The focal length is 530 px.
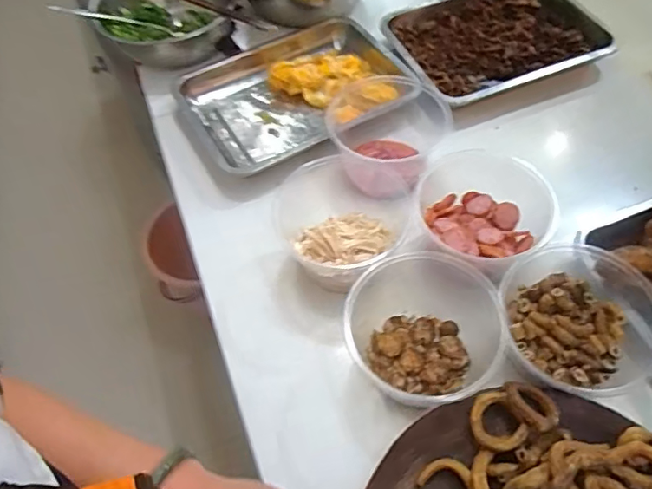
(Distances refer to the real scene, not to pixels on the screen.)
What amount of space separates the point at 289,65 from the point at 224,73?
113 mm

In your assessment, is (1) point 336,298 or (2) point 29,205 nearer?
(1) point 336,298

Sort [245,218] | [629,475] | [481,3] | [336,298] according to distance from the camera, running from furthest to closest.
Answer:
[481,3], [245,218], [336,298], [629,475]

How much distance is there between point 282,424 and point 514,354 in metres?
0.272

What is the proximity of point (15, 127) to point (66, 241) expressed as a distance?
1.433ft

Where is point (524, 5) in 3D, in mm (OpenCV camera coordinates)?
(379, -454, 994)

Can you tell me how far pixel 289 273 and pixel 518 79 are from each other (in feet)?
1.627

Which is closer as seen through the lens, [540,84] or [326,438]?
[326,438]

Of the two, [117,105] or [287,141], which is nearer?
[287,141]

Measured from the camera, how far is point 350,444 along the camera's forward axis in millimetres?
591

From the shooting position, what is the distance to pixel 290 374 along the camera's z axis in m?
0.626

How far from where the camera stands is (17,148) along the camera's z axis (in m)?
1.847

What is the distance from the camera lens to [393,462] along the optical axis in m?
0.535

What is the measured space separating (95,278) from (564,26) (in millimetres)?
1562

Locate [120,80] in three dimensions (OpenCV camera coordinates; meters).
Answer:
(-0.707, -0.567, 1.838)

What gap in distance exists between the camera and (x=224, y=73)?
912mm

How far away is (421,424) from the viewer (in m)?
0.553

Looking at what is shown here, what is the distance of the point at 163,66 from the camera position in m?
0.972

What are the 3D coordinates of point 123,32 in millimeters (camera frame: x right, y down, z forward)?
(-364, -382, 960)

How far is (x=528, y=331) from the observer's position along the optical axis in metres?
0.576

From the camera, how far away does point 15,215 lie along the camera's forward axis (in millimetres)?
1811

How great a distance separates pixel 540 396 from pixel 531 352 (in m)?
0.046

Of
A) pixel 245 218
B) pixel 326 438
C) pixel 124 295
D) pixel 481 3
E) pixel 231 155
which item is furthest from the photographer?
pixel 124 295
